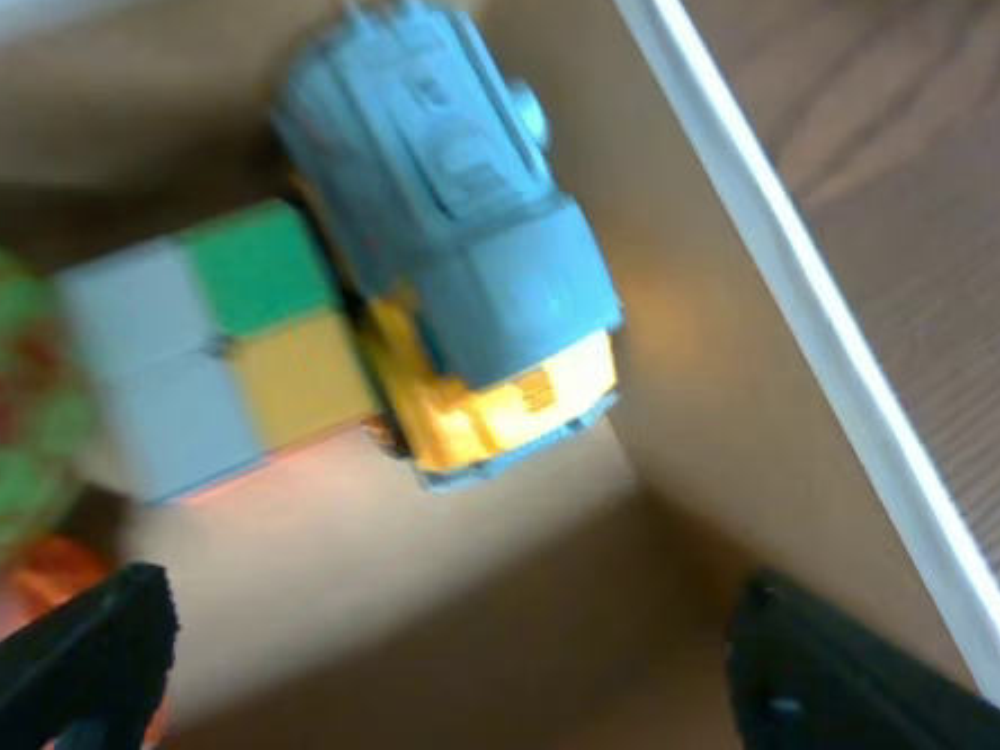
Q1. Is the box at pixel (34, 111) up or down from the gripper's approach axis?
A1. up

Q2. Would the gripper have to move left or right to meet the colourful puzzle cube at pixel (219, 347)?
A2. left

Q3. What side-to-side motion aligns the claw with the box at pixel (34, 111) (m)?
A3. left by 0.079 m

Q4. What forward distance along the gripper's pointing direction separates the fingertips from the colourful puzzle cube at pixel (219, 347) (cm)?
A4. 6.0 cm

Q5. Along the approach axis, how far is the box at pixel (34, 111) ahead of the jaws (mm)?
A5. 80 mm

